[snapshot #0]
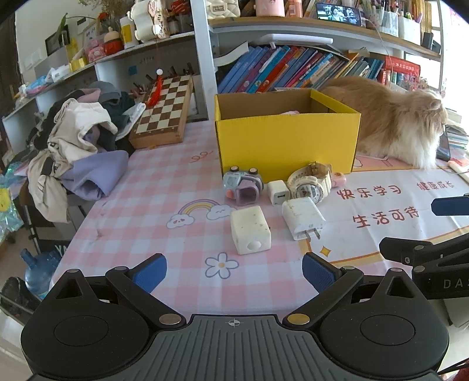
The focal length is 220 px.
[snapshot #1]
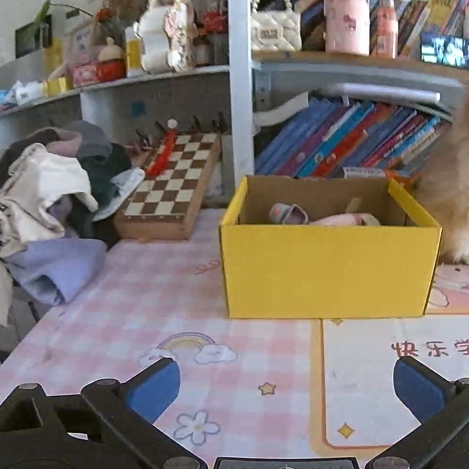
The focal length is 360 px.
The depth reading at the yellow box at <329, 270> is 37.8 centimeters.
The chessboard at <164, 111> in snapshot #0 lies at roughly 54.5 centimeters from the camera.
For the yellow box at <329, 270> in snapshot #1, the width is 23.4 centimeters.
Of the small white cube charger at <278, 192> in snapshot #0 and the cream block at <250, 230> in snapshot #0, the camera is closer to the cream block.
